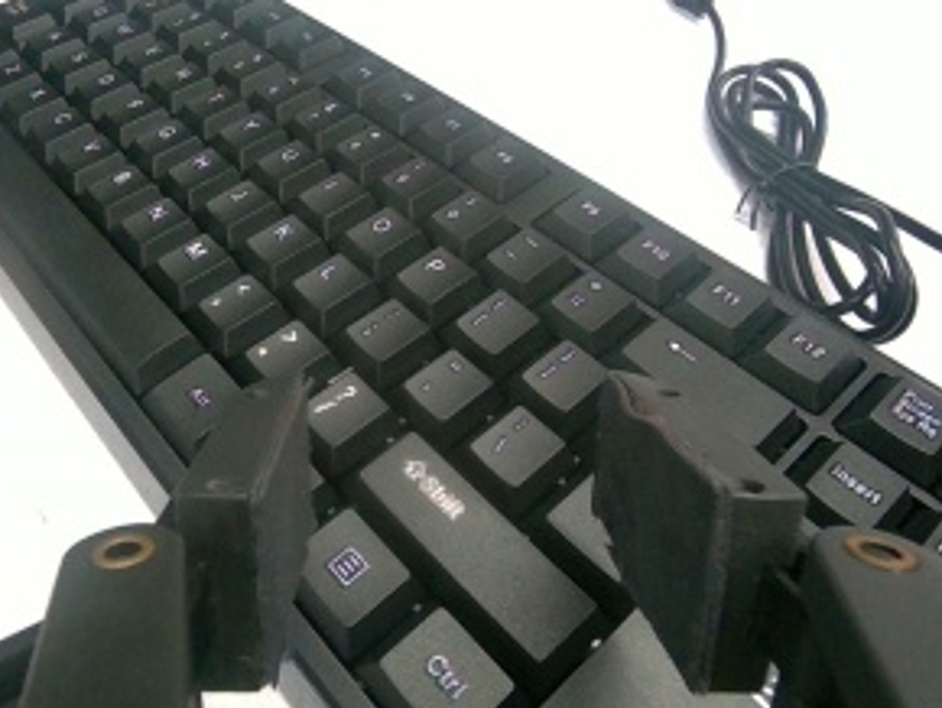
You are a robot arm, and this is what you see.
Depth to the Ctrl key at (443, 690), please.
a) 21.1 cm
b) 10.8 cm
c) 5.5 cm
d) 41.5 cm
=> b)
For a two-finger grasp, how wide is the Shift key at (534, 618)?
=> 1.7 cm
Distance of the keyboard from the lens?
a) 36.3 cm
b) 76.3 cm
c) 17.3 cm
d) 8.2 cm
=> c)
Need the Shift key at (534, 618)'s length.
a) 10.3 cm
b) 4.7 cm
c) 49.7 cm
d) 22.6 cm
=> b)
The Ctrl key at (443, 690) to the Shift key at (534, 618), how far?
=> 1.8 cm
